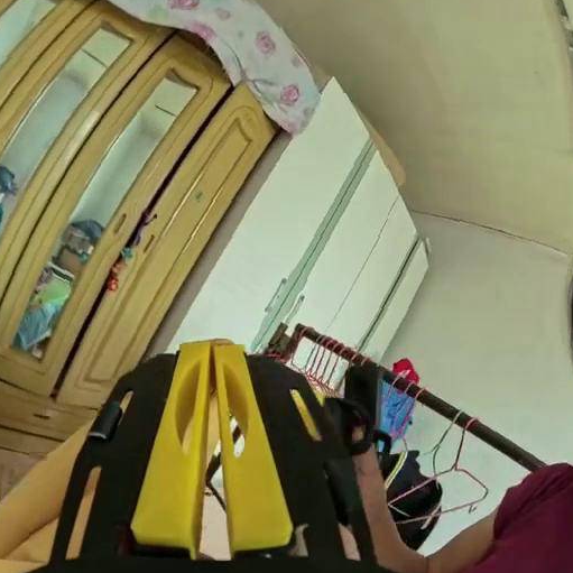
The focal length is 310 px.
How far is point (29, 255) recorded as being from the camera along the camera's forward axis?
43.81 inches

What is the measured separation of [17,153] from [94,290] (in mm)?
737

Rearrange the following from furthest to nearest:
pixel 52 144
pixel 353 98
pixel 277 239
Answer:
pixel 353 98 → pixel 277 239 → pixel 52 144

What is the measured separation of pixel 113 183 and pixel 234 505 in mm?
1545

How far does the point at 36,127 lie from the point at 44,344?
1034mm

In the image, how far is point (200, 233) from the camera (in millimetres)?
1663

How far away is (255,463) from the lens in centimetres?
6.9

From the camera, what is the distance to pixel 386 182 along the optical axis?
9.494ft

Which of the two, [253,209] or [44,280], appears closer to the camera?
[44,280]

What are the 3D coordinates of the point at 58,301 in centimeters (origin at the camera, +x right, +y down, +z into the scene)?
(-107.0, 2.6, 125.0)

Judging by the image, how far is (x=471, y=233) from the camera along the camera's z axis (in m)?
4.028

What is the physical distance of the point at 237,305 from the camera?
6.318 ft

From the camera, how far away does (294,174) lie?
200.2cm

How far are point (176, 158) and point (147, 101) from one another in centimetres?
31.7

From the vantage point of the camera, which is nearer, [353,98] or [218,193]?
[218,193]

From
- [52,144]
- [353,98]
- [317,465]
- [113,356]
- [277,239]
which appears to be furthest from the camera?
[353,98]

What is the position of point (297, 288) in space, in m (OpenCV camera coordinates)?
(0.083, 0.014, 2.324)

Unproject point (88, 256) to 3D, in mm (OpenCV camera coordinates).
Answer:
(-898, -177, 1279)

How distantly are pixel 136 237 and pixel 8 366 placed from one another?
0.915 meters

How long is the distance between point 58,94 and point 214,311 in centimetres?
137.7

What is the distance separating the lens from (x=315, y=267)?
2406mm

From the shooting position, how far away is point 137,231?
1.394 metres
